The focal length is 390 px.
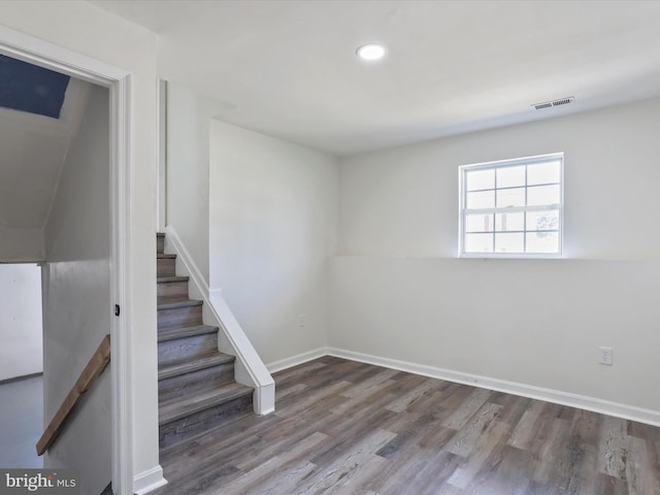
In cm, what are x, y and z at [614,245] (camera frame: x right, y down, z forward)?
(228, -1, 310)

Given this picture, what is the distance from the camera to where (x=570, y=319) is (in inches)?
126

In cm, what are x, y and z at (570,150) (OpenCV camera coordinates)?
(204, -83, 328)

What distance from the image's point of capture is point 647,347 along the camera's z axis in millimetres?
2887

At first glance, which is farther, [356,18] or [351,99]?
[351,99]

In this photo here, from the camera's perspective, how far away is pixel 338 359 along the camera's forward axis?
4.50 meters

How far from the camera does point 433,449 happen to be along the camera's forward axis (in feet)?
8.13

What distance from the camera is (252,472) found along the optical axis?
7.21 ft

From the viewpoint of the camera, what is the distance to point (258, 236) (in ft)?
12.8

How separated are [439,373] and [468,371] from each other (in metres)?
0.29

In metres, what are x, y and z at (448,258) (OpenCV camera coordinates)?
(1.18, 0.11, 3.85)

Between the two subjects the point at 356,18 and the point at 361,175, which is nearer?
the point at 356,18

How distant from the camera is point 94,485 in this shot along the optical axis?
2.53m

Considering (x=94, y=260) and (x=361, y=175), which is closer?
(x=94, y=260)

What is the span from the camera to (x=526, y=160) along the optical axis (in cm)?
354

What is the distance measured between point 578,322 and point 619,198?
1040 mm

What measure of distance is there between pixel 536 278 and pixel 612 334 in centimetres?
67

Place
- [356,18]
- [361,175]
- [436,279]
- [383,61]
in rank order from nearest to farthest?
1. [356,18]
2. [383,61]
3. [436,279]
4. [361,175]

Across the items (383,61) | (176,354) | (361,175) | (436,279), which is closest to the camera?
(383,61)

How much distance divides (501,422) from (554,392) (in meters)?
0.73

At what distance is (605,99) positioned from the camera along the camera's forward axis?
2.94 m

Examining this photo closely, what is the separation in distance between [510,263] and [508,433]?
1.45 metres

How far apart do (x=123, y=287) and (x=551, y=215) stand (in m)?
3.39
